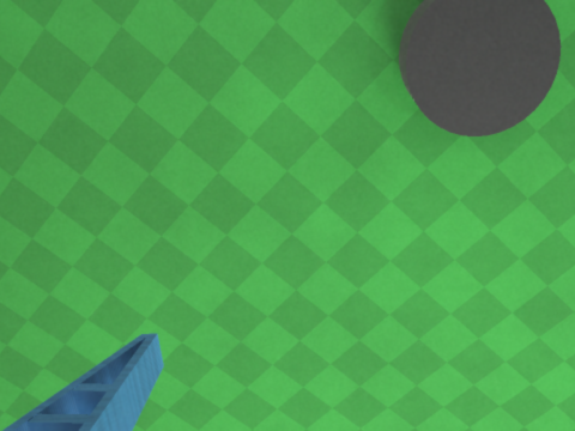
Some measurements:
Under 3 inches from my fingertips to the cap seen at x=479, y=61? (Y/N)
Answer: N
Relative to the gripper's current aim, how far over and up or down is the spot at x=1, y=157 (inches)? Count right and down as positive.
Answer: -5.7, -0.3
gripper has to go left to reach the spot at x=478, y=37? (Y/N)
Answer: N
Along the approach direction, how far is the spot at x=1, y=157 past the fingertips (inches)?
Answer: 3.9
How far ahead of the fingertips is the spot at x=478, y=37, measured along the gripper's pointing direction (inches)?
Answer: 3.1
